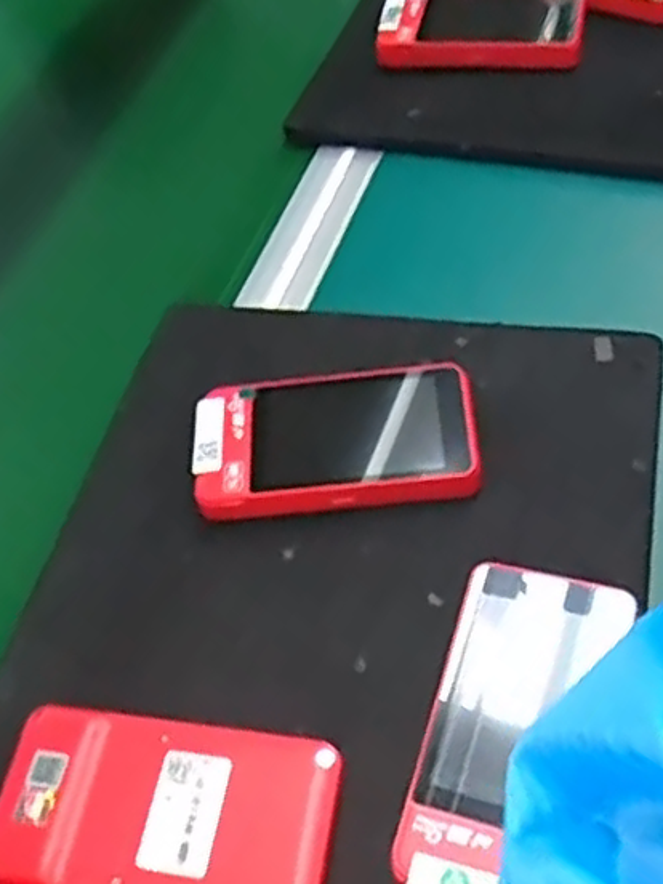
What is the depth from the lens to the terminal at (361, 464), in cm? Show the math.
Edges: (192, 455), (477, 428)
Actual span across the view ≈ 12.4 cm
Apparent span = √((477 − 192)² + (455 − 428)²) = 286 px
Focal length ≈ 960 px
Depth = focal length × actual span / apparent span = 960 × 12.4 / 286 = 41.6 cm
